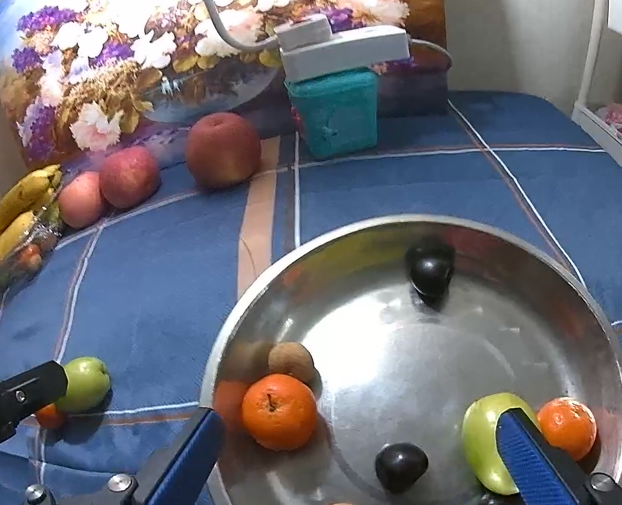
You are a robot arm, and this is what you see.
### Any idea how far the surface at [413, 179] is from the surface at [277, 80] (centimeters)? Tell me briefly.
Close to 19.9cm.

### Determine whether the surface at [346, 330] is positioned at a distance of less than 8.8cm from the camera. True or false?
false

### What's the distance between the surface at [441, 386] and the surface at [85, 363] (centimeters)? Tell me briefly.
Roughly 23.9cm in a straight line.

